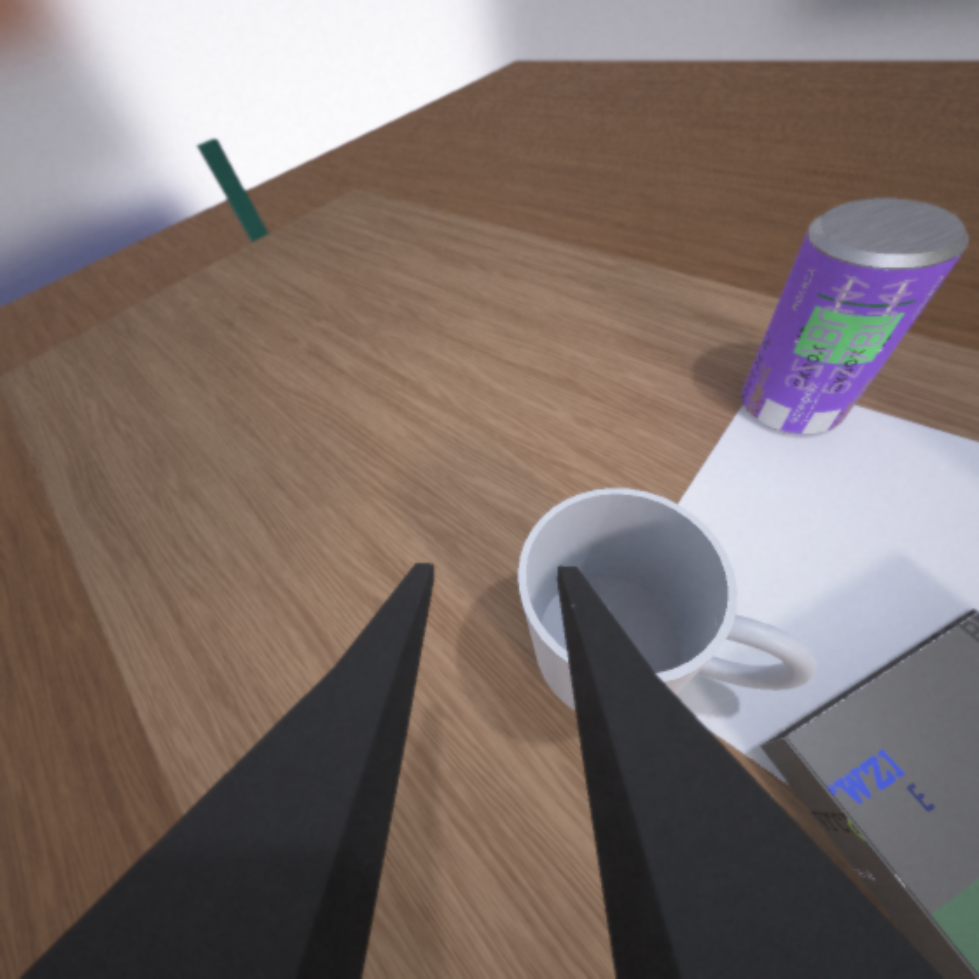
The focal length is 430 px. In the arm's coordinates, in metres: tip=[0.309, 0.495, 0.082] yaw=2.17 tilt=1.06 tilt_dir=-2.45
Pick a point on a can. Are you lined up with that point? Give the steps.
Can: pixel (848, 308)
Going straight down, the gripper lands at: (534, 684)
Gap right in the picture ≈ 0.175 m
Gap up in the picture ≈ 0.160 m
Picture right, in the arm's axes = (cos(yaw), sin(yaw)) = (cos(2.17), sin(2.17)) = (-0.564, 0.826)
Picture up, in the arm's axes = (-sin(yaw), cos(yaw)) = (-0.826, -0.564)
Move = gap right × picture right + gap up × picture up = 0.175 × (-0.564, 0.826) + 0.160 × (-0.826, -0.564) = (-0.231, 0.054) m
Target = tip + move = (0.309, 0.495) + (-0.231, 0.054) = (0.078, 0.549) m
Length of the move = √((-0.231)² + 0.054²) = 0.237 m
Lined up (within 0.02 m)? 0.237 ≥ 0.02, so no
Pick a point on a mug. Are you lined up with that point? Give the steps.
Mug: pixel (649, 591)
Going straight down, the gripper lands at: (534, 684)
Gap right in the picture ≈ 0.068 m
Gap up in the picture ≈ 0.048 m
Picture right, in the arm's axes = (cos(yaw), sin(yaw)) = (cos(2.17), sin(2.17)) = (-0.564, 0.826)
Picture up, in the arm's axes = (-sin(yaw), cos(yaw)) = (-0.826, -0.564)
Move = gap right × picture right + gap up × picture up = 0.068 × (-0.564, 0.826) + 0.048 × (-0.826, -0.564) = (-0.078, 0.029) m
Target = tip + move = (0.309, 0.495) + (-0.078, 0.029) = (0.231, 0.524) m
Length of the move = √((-0.078)² + 0.029²) = 0.083 m
Lined up (within 0.02 m)? 0.083 ≥ 0.02, so no
